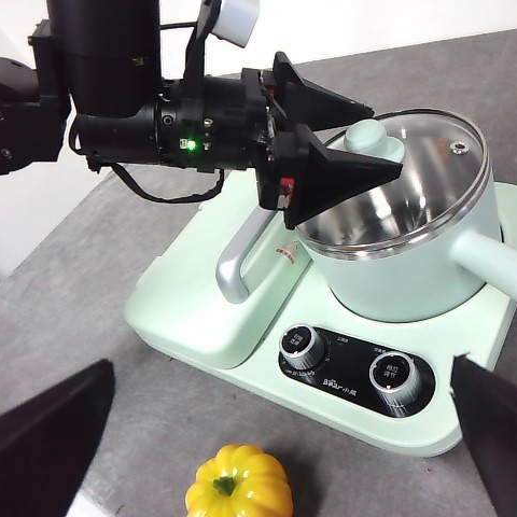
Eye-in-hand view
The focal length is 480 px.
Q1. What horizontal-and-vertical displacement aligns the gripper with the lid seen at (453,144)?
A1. 13 cm to the right, then 2 cm up

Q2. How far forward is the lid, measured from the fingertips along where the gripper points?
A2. 27 cm

